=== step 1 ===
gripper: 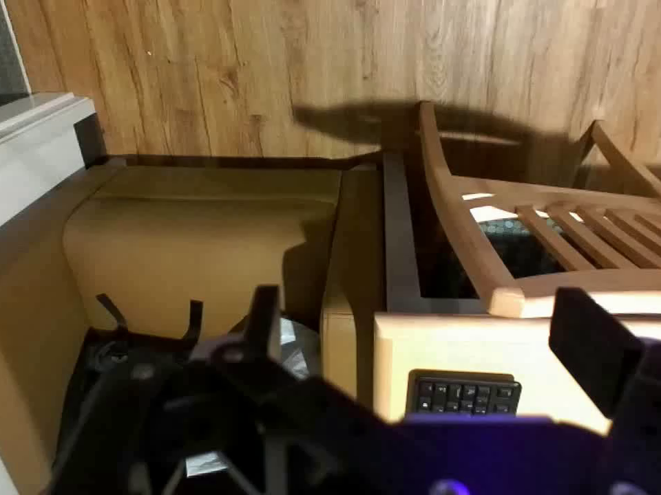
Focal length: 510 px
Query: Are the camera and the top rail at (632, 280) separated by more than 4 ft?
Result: no
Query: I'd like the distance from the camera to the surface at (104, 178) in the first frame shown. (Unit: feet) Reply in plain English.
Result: Approximately 4.1 ft.
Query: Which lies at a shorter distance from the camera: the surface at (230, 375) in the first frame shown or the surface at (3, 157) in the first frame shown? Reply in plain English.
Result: the surface at (230, 375) in the first frame shown
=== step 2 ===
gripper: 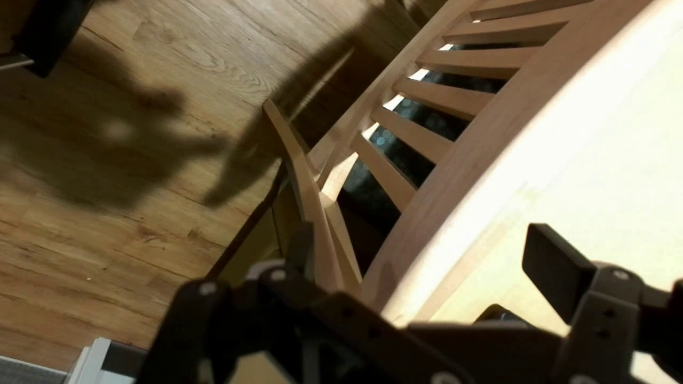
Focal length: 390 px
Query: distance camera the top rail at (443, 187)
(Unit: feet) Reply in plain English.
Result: The camera is 0.8 ft from the top rail at (443, 187).
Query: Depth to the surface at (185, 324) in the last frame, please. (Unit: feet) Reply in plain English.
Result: 0.3 ft from the camera.
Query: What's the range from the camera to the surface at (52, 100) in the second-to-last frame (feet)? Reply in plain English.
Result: I'd estimate 4.2 ft.
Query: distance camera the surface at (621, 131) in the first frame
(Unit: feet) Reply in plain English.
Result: 4.3 ft, roughly.
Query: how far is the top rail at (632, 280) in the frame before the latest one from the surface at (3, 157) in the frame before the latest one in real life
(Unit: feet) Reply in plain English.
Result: Around 3.7 ft.
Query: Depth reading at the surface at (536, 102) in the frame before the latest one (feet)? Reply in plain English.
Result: 4.2 ft, roughly.
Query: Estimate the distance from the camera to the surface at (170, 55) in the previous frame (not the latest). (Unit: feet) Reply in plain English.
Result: Approximately 4.2 ft.
